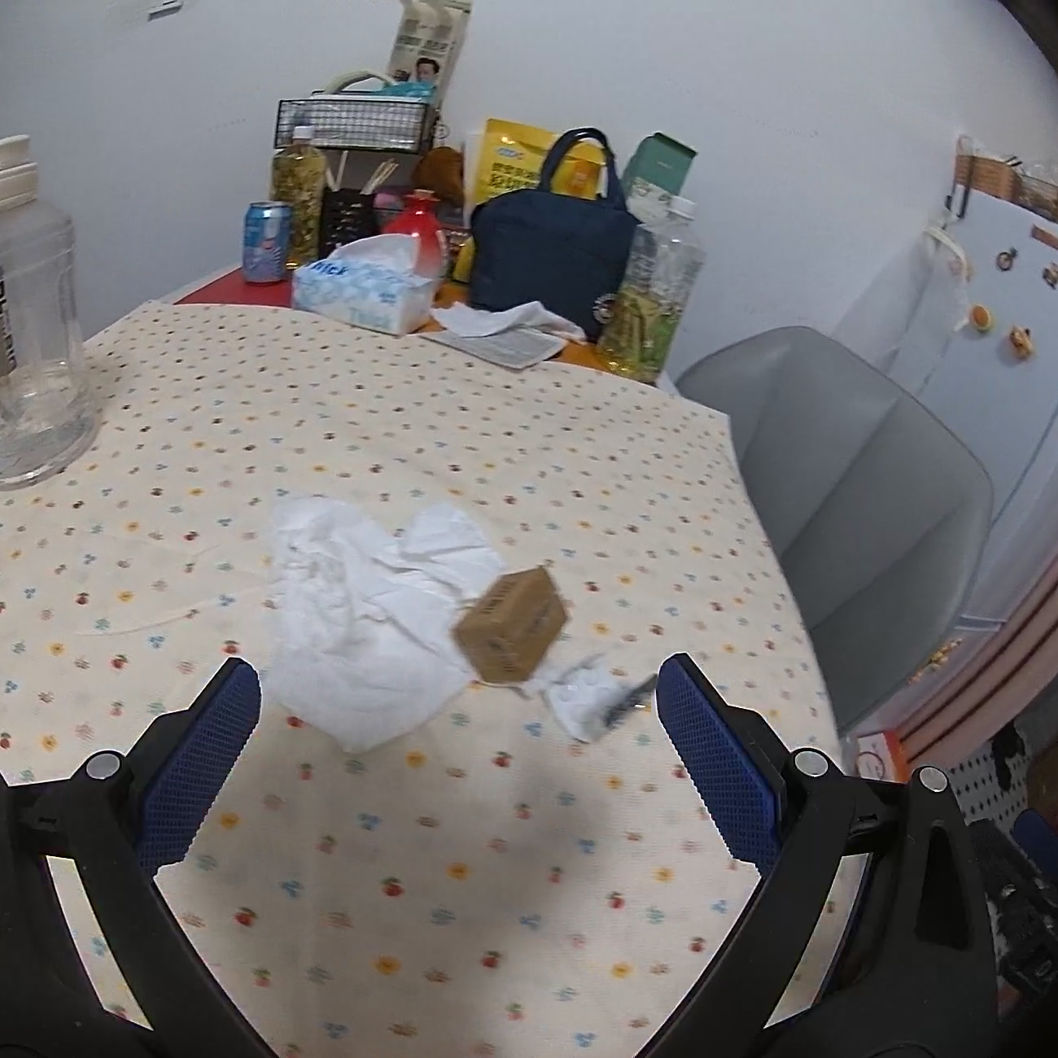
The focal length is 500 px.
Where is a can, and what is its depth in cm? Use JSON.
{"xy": [268, 225], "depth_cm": 53.5}
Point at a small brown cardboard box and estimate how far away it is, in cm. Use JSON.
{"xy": [507, 630], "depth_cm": 20.0}
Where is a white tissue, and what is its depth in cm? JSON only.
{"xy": [367, 662], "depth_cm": 20.7}
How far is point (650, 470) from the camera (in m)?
0.40
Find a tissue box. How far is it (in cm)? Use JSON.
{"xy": [363, 284], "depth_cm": 46.9}
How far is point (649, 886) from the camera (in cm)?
15.5
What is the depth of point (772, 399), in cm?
54.2
